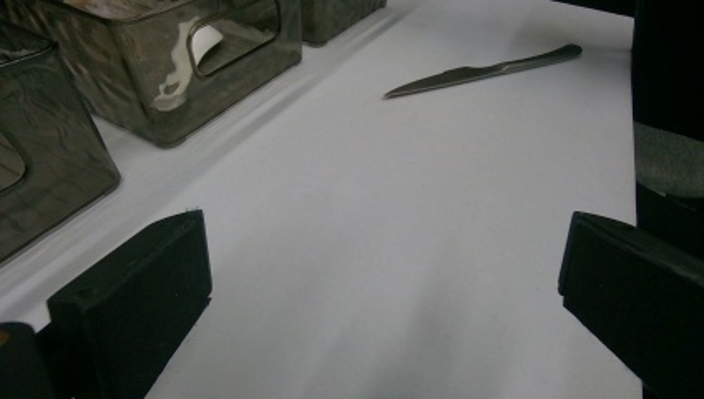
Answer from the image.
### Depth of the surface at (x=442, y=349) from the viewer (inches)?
6 in.

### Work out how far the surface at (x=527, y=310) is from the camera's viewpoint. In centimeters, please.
17 cm.

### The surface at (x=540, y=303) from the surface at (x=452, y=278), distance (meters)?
0.04 m.

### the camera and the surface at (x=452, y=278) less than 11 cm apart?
No.

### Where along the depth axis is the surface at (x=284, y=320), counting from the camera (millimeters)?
156 mm.

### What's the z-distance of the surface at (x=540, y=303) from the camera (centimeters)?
17 cm.

